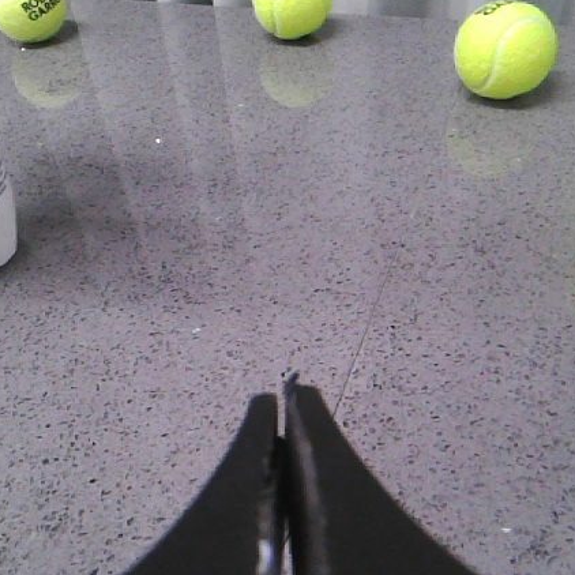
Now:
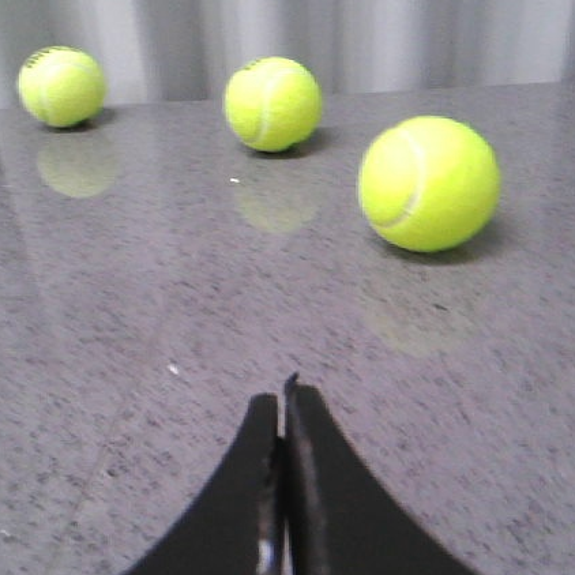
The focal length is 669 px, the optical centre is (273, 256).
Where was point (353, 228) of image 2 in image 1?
[572, 209]
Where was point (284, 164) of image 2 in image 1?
[505, 115]
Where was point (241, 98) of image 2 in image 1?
[474, 43]
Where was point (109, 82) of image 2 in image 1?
out of view
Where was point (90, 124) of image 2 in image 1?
[313, 38]
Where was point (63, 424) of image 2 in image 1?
[306, 370]
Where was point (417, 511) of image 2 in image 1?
out of view
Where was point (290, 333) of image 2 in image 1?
[501, 320]
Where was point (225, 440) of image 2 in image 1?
[438, 416]
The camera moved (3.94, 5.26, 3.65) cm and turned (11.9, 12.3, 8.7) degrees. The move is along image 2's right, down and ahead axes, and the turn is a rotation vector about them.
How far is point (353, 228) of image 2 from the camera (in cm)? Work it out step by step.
Match in image 1: (572, 209)
Lens distortion: small
Corrected for the turn = (572, 209) rotated by (-11.9, -12.3, -8.7) degrees = (413, 316)
Parallax in y = 316 - 228 = 88 px
Pixels from centre = 316 - 256 = 60 px
Depth = (focal length * move down - pixels from centre * move ahead) / parallax = (669 * 5.26 - 60 * 3.65) / 88 = (3518.94 - 219) / 88 = 3299.94 / 88 = 37.5 cm
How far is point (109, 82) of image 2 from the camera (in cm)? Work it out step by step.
Match in image 1: out of view, so can't triangulate
Depth ≈ 63.8 cm
